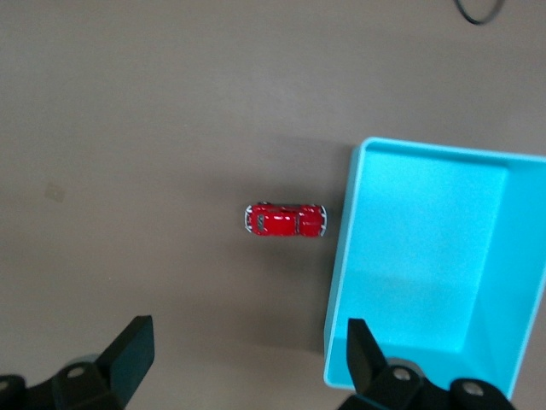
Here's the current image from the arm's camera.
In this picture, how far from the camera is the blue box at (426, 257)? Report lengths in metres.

0.488m

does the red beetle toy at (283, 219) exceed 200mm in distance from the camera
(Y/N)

Y

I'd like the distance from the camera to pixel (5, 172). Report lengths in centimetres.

49.1cm

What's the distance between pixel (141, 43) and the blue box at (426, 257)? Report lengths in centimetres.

51.0cm

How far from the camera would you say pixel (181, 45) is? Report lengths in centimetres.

44.9cm

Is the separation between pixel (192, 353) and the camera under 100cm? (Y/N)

Y

